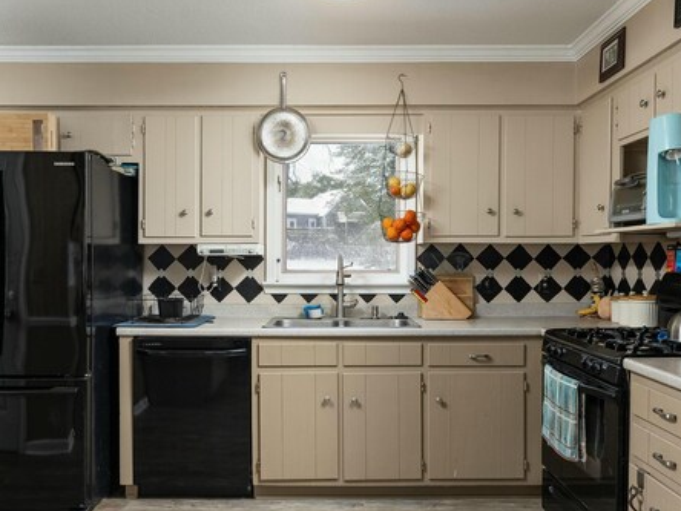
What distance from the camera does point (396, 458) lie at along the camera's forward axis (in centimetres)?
313

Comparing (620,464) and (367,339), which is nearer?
(620,464)

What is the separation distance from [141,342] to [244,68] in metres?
1.67

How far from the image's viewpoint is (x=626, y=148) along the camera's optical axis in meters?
3.14

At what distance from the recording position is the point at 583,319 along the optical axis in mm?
3512

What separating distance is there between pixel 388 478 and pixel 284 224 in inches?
63.1

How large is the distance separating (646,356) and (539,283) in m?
1.62

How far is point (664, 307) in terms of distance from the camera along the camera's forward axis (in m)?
2.88

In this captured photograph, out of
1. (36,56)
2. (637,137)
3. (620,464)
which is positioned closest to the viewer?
(620,464)

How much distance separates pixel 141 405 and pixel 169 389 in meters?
0.18

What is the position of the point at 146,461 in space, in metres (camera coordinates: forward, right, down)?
(3.13, -1.03, 1.09)

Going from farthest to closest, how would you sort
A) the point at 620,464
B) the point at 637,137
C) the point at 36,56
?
the point at 36,56 > the point at 637,137 > the point at 620,464

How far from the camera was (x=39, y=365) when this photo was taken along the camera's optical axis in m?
2.90

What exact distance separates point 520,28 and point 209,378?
8.16ft

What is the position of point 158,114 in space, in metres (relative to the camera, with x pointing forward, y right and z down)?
(3.52, -1.06, -0.82)

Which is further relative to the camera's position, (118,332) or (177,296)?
(177,296)

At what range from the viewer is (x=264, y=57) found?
138 inches

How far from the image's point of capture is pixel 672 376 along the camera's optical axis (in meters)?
1.87

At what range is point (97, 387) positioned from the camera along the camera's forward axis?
3.02m

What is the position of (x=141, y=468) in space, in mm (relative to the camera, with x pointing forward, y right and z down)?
(3135, -1051, 1129)

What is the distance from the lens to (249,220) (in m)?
3.52

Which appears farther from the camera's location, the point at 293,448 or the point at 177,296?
the point at 177,296

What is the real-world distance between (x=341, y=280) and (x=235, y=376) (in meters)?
0.87
